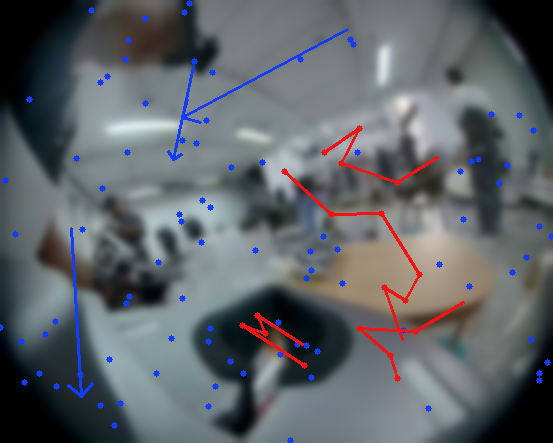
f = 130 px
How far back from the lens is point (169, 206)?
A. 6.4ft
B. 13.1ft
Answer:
B
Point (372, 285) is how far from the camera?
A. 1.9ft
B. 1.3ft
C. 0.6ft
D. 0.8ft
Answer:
B
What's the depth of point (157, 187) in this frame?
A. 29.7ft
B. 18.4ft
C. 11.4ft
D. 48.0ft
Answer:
C
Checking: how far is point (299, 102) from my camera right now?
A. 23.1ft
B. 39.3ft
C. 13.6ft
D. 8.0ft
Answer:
D
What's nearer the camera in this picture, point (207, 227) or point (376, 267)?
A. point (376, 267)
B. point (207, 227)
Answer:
A
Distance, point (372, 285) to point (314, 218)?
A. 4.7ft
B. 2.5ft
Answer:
A
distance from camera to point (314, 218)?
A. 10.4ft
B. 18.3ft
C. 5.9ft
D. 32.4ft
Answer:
C
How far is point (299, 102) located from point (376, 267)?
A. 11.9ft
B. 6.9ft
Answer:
A
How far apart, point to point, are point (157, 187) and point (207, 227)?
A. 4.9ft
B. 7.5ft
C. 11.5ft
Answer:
B
